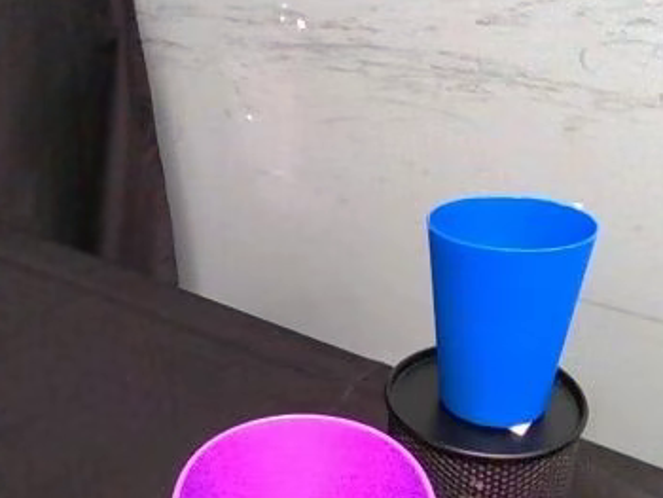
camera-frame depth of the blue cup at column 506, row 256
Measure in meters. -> Around 0.262 meters.
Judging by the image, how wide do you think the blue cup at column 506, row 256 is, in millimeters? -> roughly 50 millimeters
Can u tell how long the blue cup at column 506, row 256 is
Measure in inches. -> It's 3.7 inches long.
